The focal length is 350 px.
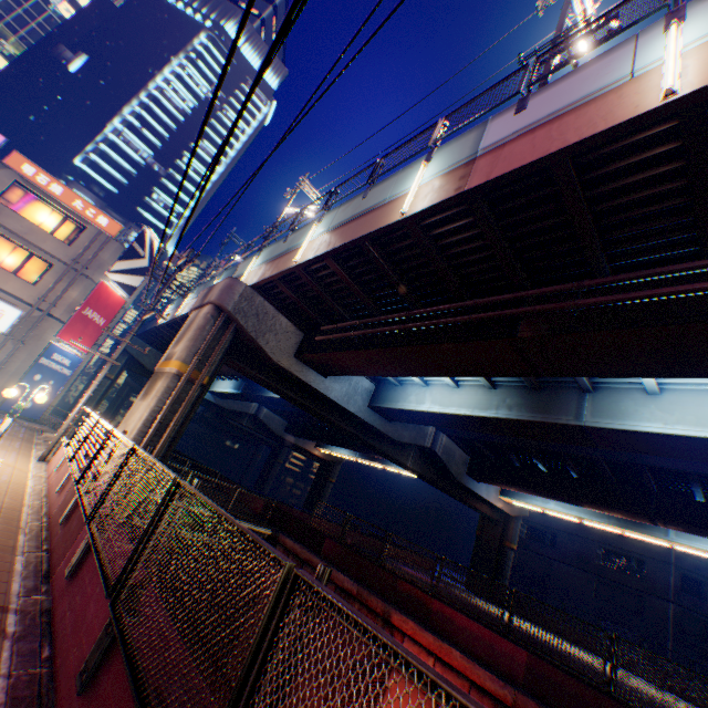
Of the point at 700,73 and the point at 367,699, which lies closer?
the point at 700,73

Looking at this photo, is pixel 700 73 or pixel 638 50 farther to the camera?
pixel 638 50

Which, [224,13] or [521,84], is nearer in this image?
[521,84]

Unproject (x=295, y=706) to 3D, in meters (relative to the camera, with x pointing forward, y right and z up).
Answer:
(12.89, -2.11, -12.83)

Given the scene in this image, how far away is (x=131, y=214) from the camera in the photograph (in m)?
47.5

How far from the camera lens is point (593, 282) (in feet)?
25.8

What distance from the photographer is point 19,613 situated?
174 inches

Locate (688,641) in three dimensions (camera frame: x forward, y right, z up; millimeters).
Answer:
(29094, 27503, -23593)

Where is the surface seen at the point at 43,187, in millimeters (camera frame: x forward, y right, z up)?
(20266, -17764, 9531)

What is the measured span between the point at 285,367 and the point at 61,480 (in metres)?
8.94

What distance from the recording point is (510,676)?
9508 millimetres

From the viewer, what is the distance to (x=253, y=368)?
17.0 m

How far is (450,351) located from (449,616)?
8.43 meters

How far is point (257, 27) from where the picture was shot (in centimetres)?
6819

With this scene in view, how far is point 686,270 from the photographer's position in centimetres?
675

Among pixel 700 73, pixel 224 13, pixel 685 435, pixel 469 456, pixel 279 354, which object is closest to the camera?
pixel 700 73

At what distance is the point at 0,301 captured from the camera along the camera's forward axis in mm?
18844

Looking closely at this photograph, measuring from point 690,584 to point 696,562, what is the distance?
1.97 meters

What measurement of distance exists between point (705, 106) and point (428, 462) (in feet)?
76.3

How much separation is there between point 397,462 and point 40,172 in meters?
27.8

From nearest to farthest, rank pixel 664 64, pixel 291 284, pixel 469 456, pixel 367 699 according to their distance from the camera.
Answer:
pixel 664 64, pixel 367 699, pixel 291 284, pixel 469 456

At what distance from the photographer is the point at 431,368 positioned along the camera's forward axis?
12438 millimetres

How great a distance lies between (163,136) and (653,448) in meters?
63.7
